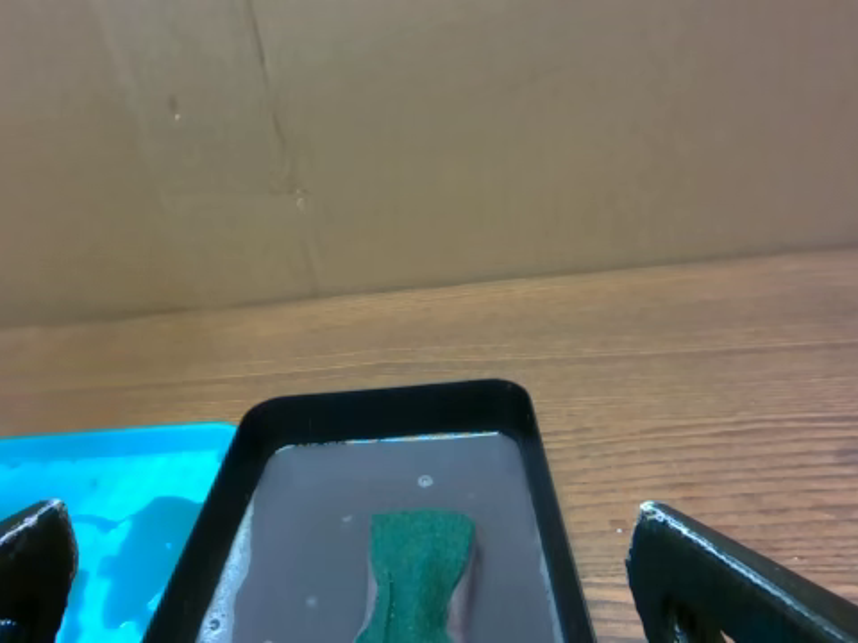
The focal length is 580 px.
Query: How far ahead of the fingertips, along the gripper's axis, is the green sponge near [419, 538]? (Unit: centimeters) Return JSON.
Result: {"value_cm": 14.4}
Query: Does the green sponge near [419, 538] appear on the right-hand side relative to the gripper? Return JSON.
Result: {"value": true}
